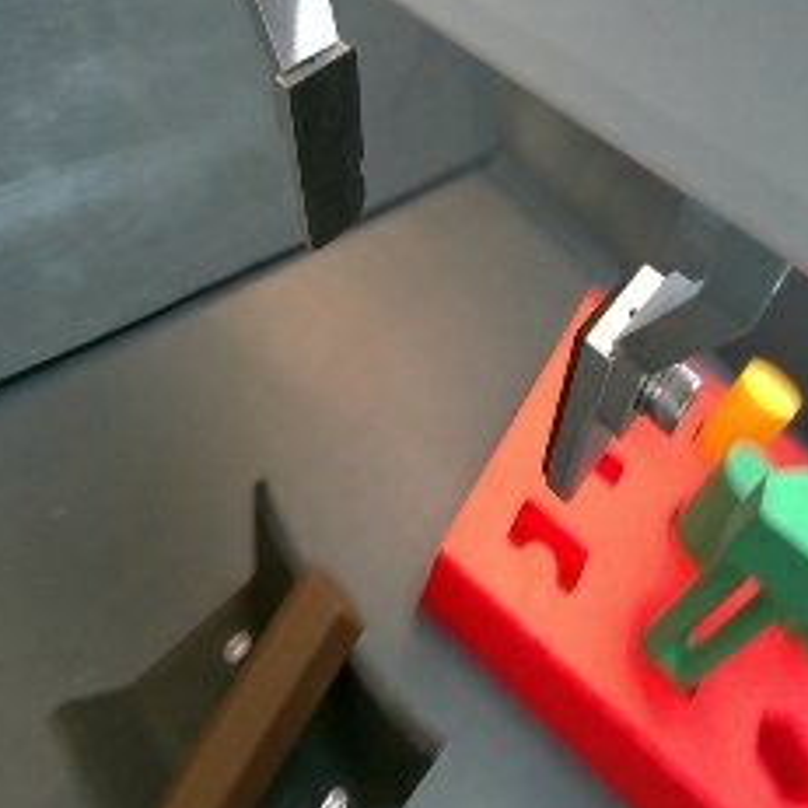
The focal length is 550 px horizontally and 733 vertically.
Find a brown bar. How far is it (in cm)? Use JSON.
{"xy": [316, 631], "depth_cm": 21.6}
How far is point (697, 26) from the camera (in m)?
0.064
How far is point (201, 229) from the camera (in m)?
0.394
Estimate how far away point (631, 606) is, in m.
0.296
